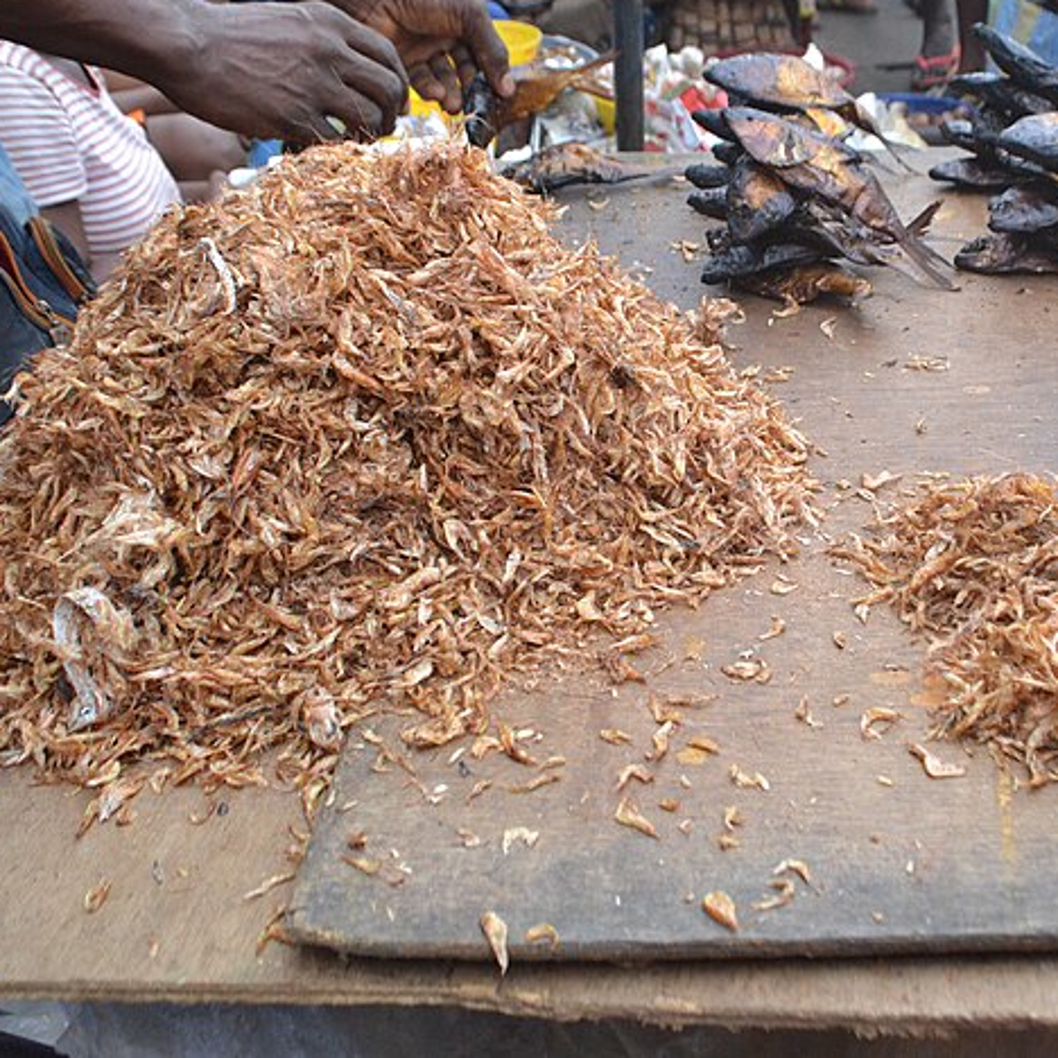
> what depth is the basket at 729,14 at
Round it. Answer in a sentence.
I'd say 3.2 meters.
